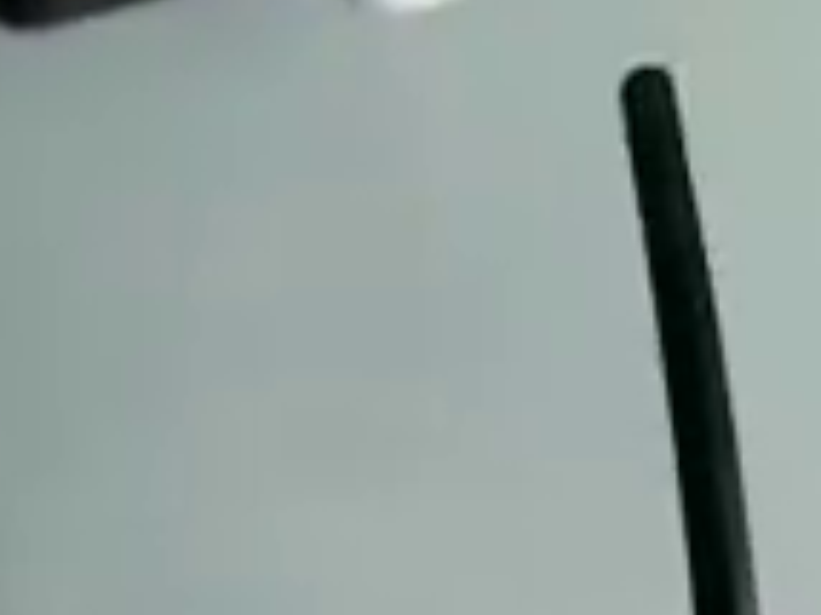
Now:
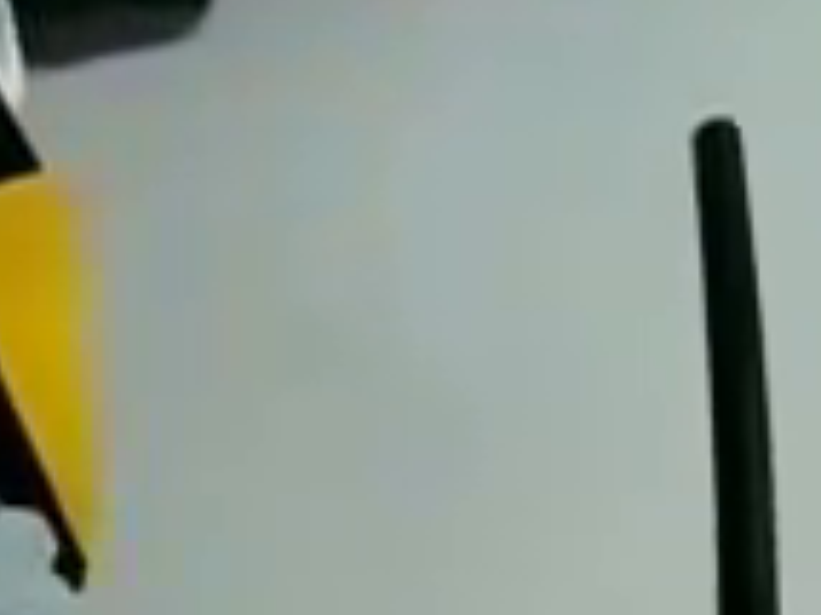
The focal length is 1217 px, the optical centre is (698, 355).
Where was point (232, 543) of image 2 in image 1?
[265, 336]
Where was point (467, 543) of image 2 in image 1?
[465, 319]
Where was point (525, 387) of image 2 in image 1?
[499, 208]
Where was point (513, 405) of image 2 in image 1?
[491, 221]
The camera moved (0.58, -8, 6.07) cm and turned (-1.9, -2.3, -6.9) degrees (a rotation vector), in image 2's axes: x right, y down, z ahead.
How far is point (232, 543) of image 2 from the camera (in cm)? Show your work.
Match in image 1: (265, 336)
Lens distortion: too large to triangulate
Depth ≈ 29.4 cm
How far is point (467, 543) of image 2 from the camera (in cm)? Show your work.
Match in image 1: (465, 319)
Lens distortion: small
With the camera's turn undone = (465, 319) rotated by (1.9, 2.3, 6.9) degrees = (523, 254)
Disparity in y = 254 - 543 = -289 px
Pixels from centre = 254 - 355 = -101 px
Depth = (focal length * move down - pixels from centre * move ahead) / disparity = (1217 * (-8) - (-101) * 6.07) / (-289) = (-9736 - (-613.07)) / (-289) = -9122.93 / (-289) = 31.6 cm
